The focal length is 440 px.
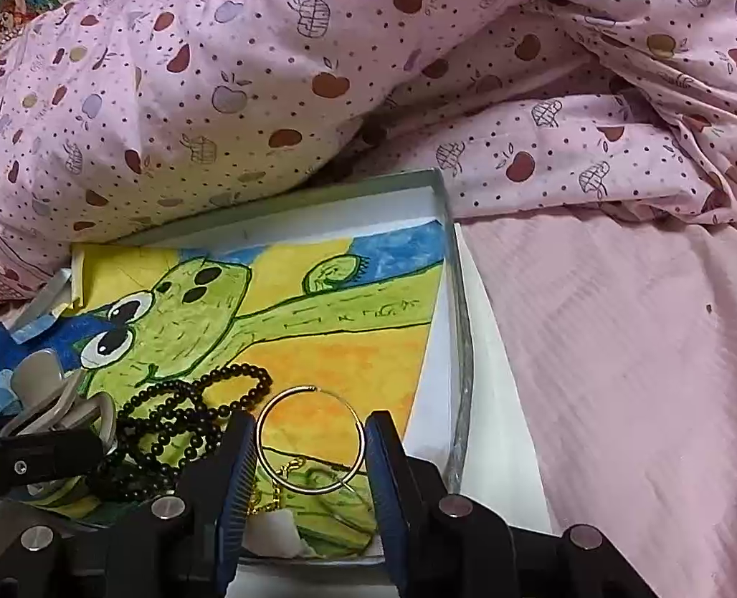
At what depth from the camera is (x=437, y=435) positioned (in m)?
0.17

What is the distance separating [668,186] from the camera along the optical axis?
0.21m

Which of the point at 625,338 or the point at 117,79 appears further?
the point at 117,79

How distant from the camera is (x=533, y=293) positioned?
0.22m

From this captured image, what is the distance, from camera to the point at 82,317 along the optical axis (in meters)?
0.33

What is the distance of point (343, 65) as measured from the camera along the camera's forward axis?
0.711 ft

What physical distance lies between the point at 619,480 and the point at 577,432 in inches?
1.06

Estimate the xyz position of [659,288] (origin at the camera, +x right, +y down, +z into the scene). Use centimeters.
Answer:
(14.7, -0.6, 18.6)

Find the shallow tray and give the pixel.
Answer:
(462,314)

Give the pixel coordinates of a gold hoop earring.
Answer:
[310,439]

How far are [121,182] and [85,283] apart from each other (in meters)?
0.14

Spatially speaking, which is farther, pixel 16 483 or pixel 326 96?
pixel 326 96

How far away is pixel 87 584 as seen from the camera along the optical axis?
5.4 cm

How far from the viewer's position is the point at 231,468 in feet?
0.29

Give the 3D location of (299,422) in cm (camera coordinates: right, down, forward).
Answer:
(-3.0, 5.5, 19.0)

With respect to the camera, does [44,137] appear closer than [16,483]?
No

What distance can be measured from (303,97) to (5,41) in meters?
0.50

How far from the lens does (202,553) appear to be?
64 millimetres

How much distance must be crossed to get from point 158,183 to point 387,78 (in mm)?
165
